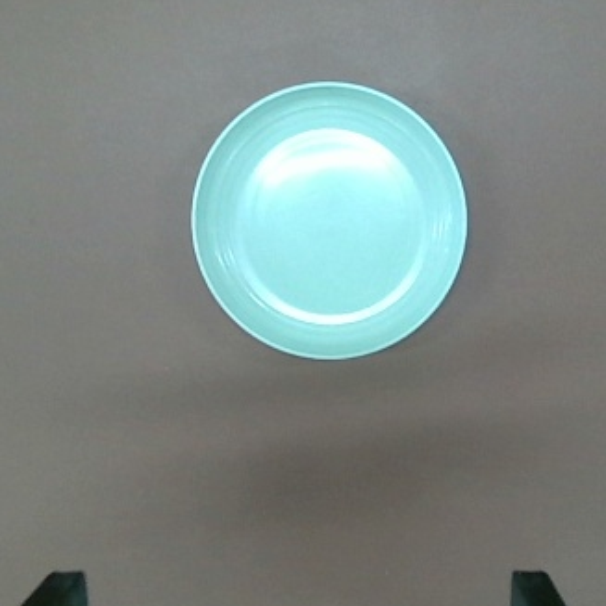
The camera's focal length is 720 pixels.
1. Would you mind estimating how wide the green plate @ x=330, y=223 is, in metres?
Approx. 0.195m.
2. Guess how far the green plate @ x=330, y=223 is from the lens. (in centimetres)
Approx. 53.3cm.
